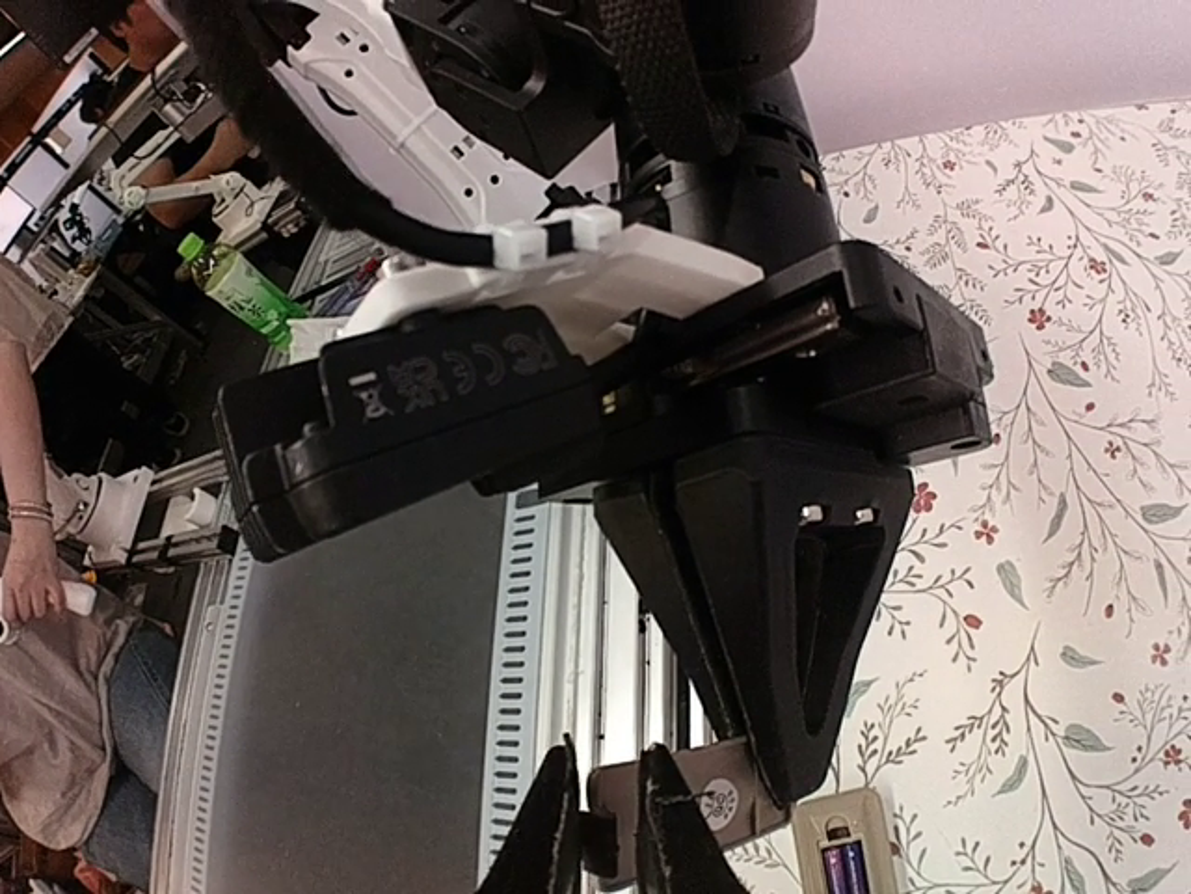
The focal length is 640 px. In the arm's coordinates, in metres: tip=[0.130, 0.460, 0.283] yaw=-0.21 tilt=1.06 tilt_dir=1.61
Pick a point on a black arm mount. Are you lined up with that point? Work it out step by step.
Black arm mount: at (747, 438)
Spot straight below the gripper: (607, 768)
Error right in the image ≈ 0.030 m
Error up in the image ≈ 0.052 m
Image right, in the arm's axes = (cos(yaw), sin(yaw)) = (cos(-0.21), sin(-0.21)) = (0.978, -0.208)
Image up, in the arm's axes = (-sin(yaw), cos(yaw)) = (0.208, 0.978)
Move = error right * image right + error up * image up = 0.030 * (0.978, -0.208) + 0.052 * (0.208, 0.978) = (0.040, 0.045) m
Goal = tip + move = (0.130, 0.460) + (0.040, 0.045) = (0.170, 0.505) m
Length of the move = sqrt(0.040^2 + 0.045^2) = 0.060 m
Lined up (within 0.02 m)? 0.060 >= 0.02, so no
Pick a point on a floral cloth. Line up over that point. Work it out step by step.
Floral cloth: at (1018, 725)
Spot straight below the gripper: (607, 768)
Error right in the image ≈ 0.116 m
Error up in the image ≈ 0.005 m
Image right, in the arm's axes = (cos(yaw), sin(yaw)) = (cos(-0.21), sin(-0.21)) = (0.978, -0.208)
Image up, in the arm's axes = (-sin(yaw), cos(yaw)) = (0.208, 0.978)
Move = error right * image right + error up * image up = 0.116 * (0.978, -0.208) + 0.005 * (0.208, 0.978) = (0.114, -0.019) m
Goal = tip + move = (0.130, 0.460) + (0.114, -0.019) = (0.244, 0.441) m
Length of the move = sqrt(0.114^2 + (-0.019)^2) = 0.116 m
Lined up to begin with (within 0.02 m)? 0.116 >= 0.02, so no
